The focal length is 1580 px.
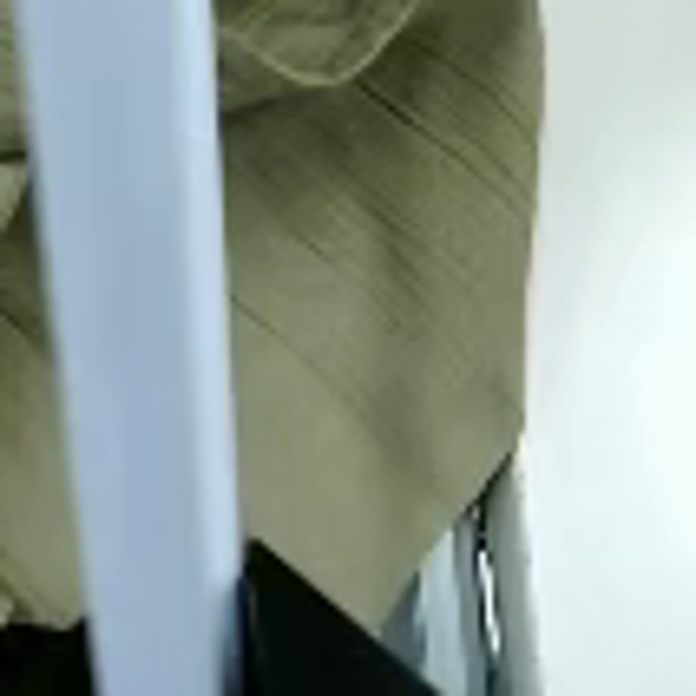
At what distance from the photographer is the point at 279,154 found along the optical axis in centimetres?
27.7

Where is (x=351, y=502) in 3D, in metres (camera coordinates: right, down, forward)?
(0.001, 0.027, 0.281)

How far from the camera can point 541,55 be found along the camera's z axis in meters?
0.290

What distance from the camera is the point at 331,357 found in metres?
0.280

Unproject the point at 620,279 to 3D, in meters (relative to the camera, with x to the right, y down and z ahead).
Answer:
(0.051, -0.013, 0.306)

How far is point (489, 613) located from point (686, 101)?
0.344 feet

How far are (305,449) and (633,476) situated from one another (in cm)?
6.8

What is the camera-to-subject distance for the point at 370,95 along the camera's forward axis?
28.1cm

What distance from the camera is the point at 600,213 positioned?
0.305 m

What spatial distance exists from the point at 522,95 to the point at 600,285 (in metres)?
0.040

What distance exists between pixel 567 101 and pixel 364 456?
78mm

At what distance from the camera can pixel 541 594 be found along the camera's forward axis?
0.983 feet

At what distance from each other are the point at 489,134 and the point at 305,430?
0.207 feet

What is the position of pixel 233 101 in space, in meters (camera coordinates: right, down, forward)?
(-0.019, -0.042, 0.267)

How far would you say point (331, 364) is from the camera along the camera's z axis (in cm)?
28.0

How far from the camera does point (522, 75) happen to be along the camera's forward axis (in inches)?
11.35

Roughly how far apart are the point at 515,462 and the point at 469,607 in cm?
2.8

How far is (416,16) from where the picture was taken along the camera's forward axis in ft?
0.917
